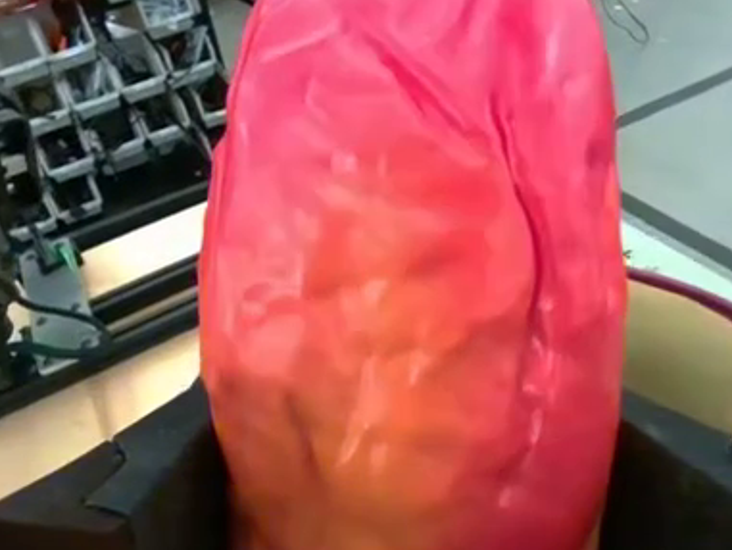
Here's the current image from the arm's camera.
[request] ok so the surface at (170, 158) and the surface at (333, 24), which one is further away from the camera in this shot
1) the surface at (333, 24)
2) the surface at (170, 158)
[reply] 2) the surface at (170, 158)
[request] Estimate the real-world distance between the red-orange oblong fruit at (412, 297) and the surface at (333, 24).
1) 3.5cm
2) 6.8cm
[reply] 1) 3.5cm
[request] Which one is farther, camera-wise: the surface at (709, 131) or the surface at (412, 116)?
1) the surface at (412, 116)
2) the surface at (709, 131)
[reply] 2) the surface at (709, 131)
[request] How much distance separates the camera from the red-orange oblong fruit at (412, 297)?
1) 6.5cm
2) 3.7cm
[reply] 1) 6.5cm
